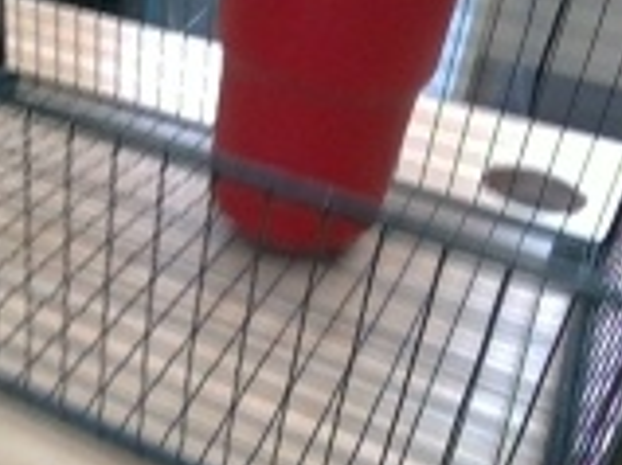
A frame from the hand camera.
From where the camera is, is the tumbler located at (334, 44) the more distant one compared to pixel (68, 84)?
no

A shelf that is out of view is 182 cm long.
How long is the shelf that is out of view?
The shelf is 182 cm long.

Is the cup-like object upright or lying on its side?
It is upright.

Find the real distance, not the image one, between the tumbler located at (334, 44) and pixel (48, 353). Round it. Answer in a sentence.
My estimate is 5 inches.

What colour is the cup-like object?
Red

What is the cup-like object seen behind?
Dark wires and a bar

How far back from the lens is pixel (48, 353)? Round it. Answer in a sentence.
The camera is 11 inches from pixel (48, 353).

